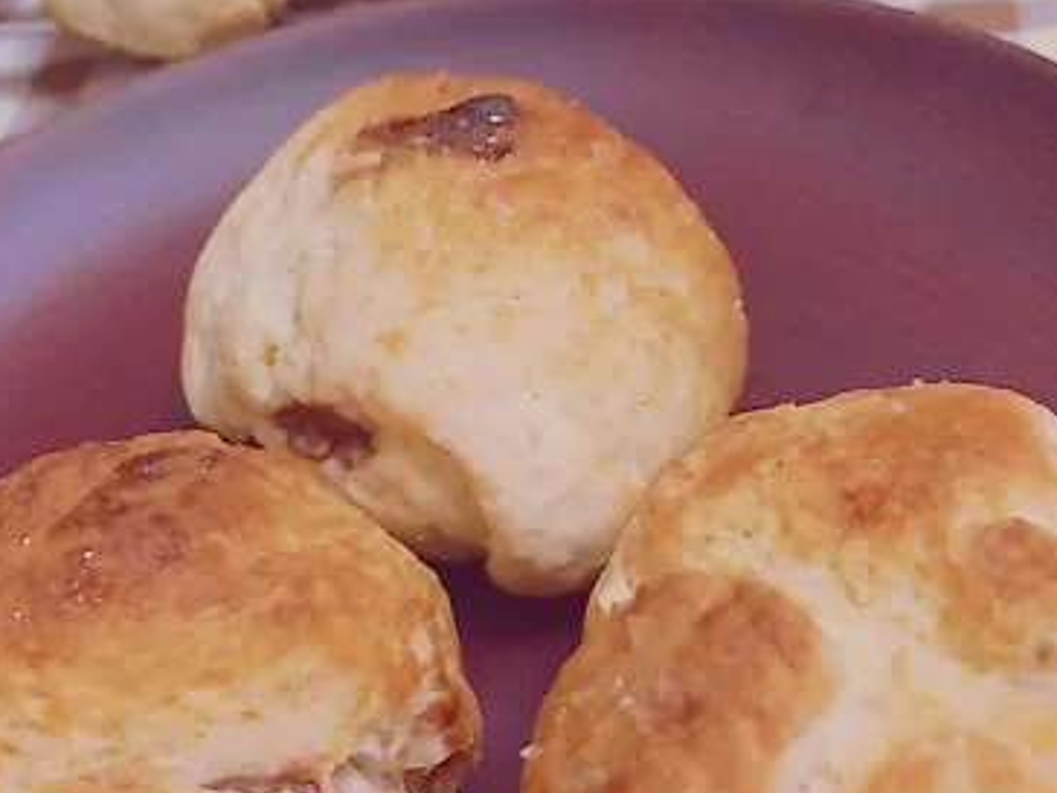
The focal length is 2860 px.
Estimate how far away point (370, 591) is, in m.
0.252
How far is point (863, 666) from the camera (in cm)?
23.7
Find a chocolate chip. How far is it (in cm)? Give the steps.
Position in the image: (457, 129)
Edge pixels: (361, 135), (518, 120)
Span in pixels = √((518 − 361)² + (135 − 120)²) = 158 px
Actual span ≈ 1.6 cm
Depth = focal length × actual span / span in pixels = 2860 × 1.6 / 158 = 29.0 cm
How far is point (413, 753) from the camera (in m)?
0.251
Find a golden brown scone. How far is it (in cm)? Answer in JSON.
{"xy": [155, 637], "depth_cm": 24.4}
